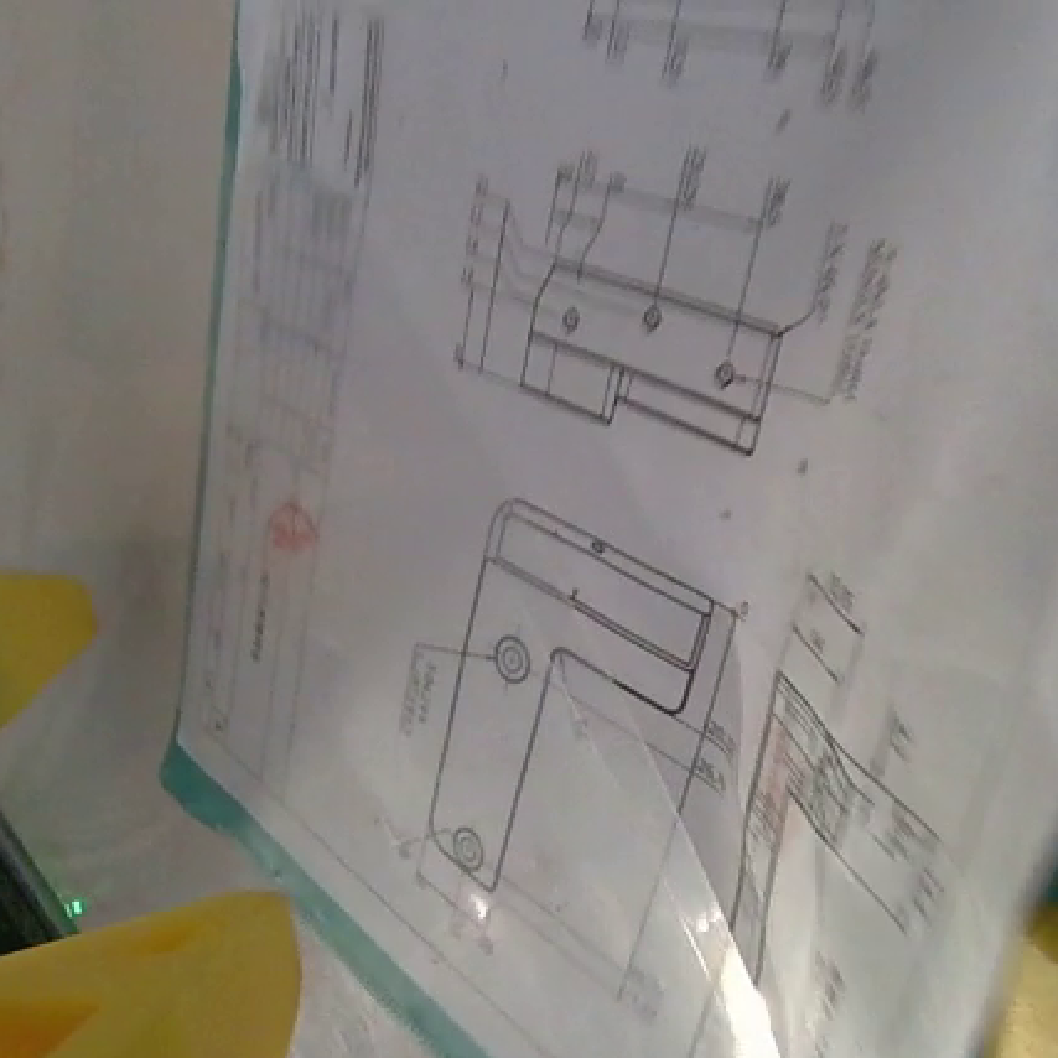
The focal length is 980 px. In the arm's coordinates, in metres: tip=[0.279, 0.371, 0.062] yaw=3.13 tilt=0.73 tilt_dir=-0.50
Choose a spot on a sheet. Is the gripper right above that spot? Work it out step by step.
Sheet: at (650, 496)
Spot straight below the gripper: (850, 806)
Gap right in the picture: about -0.035 m
Gap up in the picture: about 0.041 m
Picture right, in the arm's axes = (cos(yaw), sin(yaw)) = (cos(3.13), sin(3.13)) = (-1.000, 0.012)
Picture up, in the arm's axes = (-sin(yaw), cos(yaw)) = (-0.012, -1.000)
Move = gap right * picture right + gap up * picture up = -0.035 * (-1.000, 0.012) + 0.041 * (-0.012, -1.000) = (0.035, -0.041) m
Target = tip + move = (0.279, 0.371) + (0.035, -0.041) = (0.314, 0.330) m
Length of the move = sqrt(0.035^2 + (-0.041)^2) = 0.054 m
Lined up (within 0.02 m)? 0.054 >= 0.02, so no
